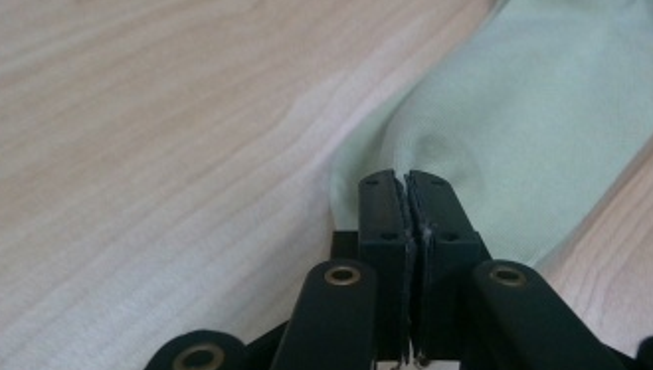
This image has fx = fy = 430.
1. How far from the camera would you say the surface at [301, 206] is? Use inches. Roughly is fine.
6 in
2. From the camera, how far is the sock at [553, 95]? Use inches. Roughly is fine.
6 in
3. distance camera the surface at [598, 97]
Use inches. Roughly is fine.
6 in
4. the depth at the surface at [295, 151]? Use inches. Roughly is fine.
6 in
